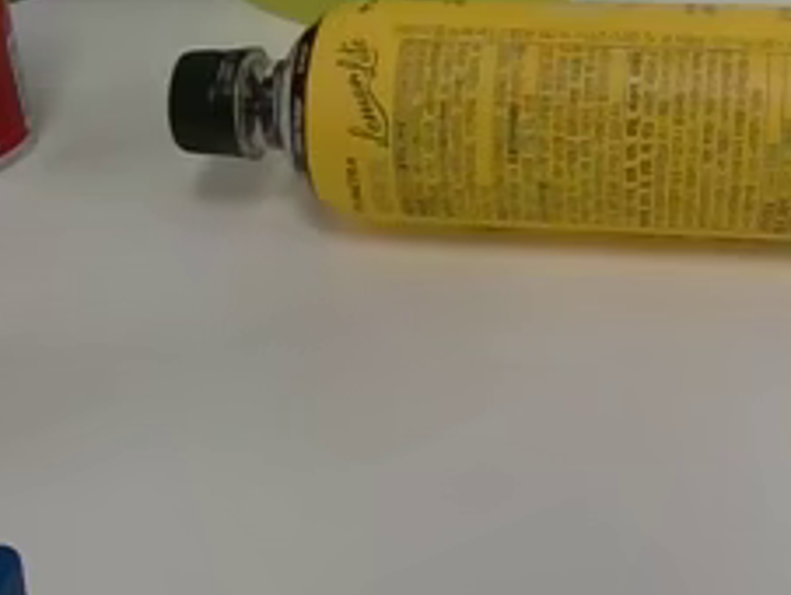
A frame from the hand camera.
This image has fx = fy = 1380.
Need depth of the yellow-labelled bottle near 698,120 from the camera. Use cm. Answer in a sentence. From the lens, the yellow-labelled bottle near 698,120 is about 35.4 cm away.
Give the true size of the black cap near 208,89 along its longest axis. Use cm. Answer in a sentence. In real life, the black cap near 208,89 is about 3.0 cm long.
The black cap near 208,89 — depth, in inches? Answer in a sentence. The depth of the black cap near 208,89 is 15.2 in.
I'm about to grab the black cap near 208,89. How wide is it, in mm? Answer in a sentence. To fit around the black cap near 208,89, the fingers should spread 20 mm.
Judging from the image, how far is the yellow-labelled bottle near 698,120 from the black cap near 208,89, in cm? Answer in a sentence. The yellow-labelled bottle near 698,120 and the black cap near 208,89 sit about 13.8 cm from each other.
